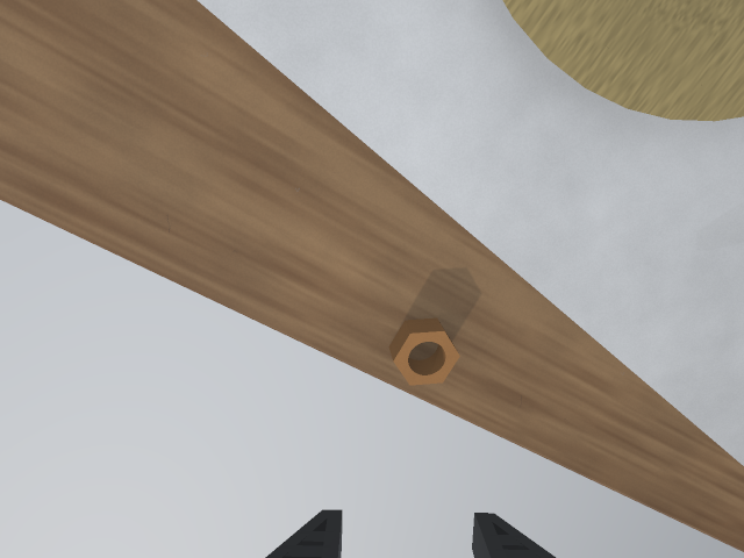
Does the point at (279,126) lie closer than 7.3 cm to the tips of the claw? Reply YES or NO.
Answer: NO
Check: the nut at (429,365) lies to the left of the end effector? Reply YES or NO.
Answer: NO
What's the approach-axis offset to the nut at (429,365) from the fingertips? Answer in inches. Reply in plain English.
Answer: The axial distance from the jaws to the nut at (429,365) is 4.9 in.
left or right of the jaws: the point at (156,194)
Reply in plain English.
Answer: Horizontally, the point at (156,194) is offset from the gripper to the left.
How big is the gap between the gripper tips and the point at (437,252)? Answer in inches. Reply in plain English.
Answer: The straight-line distance between the gripper tips and the point at (437,252) is 5.2 in.
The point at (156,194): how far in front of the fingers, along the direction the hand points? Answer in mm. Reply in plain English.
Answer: Along the gripper's pointing direction, the point at (156,194) lies ahead of the fingertips by 104 mm.
